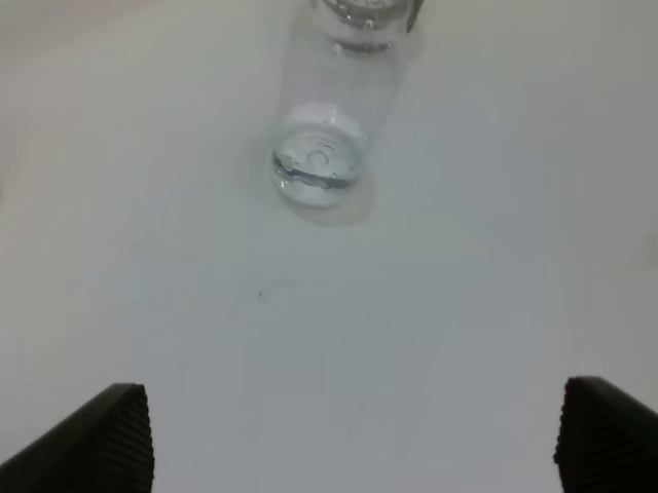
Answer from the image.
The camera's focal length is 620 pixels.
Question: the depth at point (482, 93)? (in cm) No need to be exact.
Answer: 38 cm

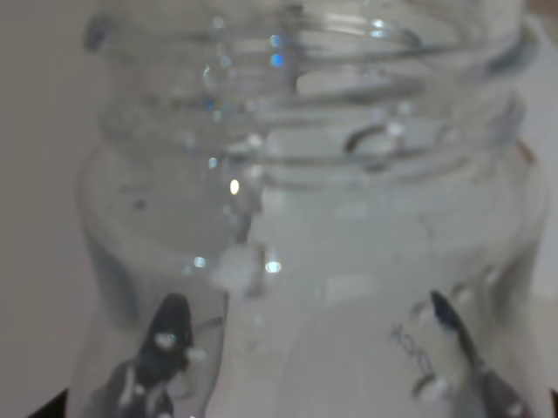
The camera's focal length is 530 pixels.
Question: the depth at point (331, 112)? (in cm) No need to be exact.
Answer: 23 cm

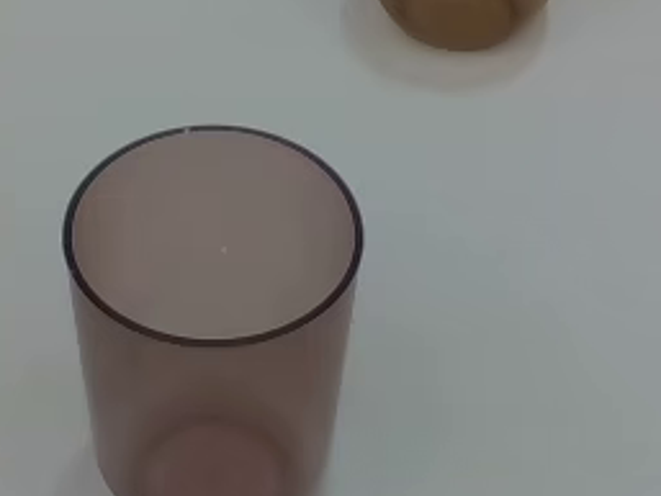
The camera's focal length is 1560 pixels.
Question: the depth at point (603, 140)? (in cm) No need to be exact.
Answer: 49 cm

